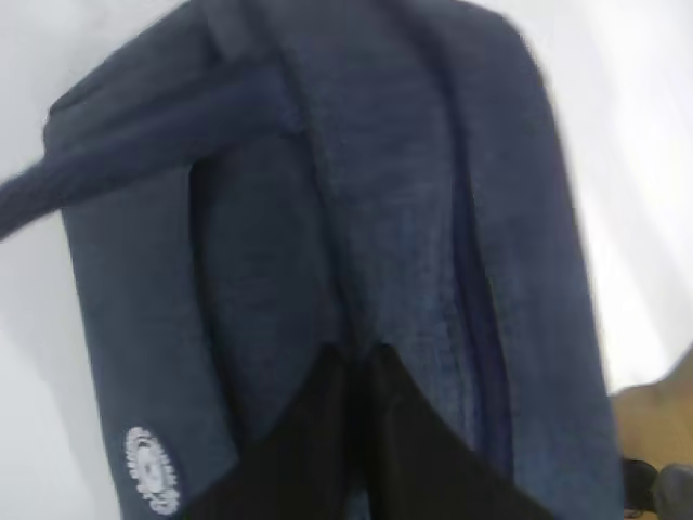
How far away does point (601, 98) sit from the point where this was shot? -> ~0.436 m
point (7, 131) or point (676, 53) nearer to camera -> point (7, 131)
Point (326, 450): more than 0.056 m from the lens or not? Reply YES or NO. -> YES
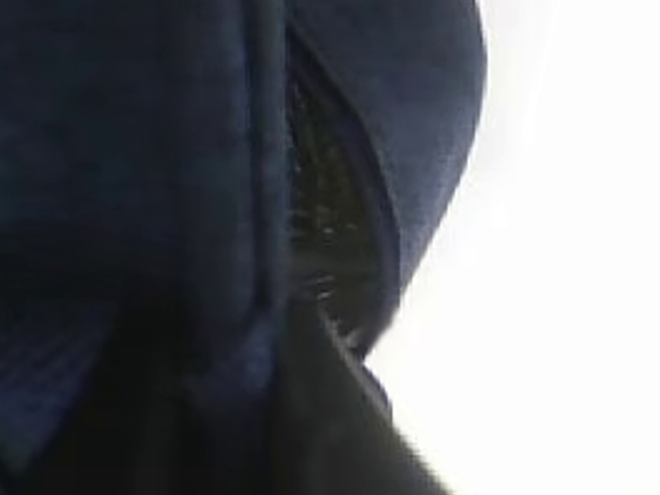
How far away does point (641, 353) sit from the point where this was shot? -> ~0.347 m
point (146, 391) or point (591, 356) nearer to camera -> point (146, 391)
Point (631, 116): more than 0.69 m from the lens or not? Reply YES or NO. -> NO
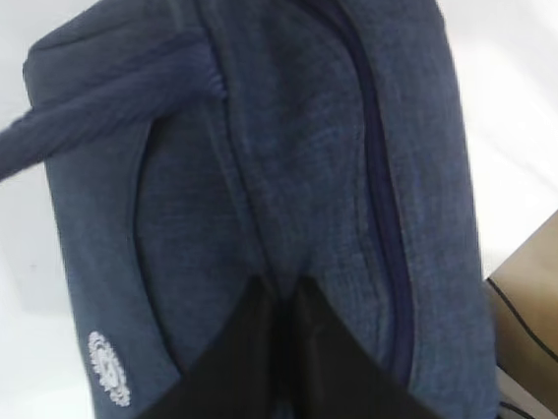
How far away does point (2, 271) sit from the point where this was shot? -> ~0.375 m
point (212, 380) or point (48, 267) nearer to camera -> point (212, 380)
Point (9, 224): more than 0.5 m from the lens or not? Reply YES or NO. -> NO
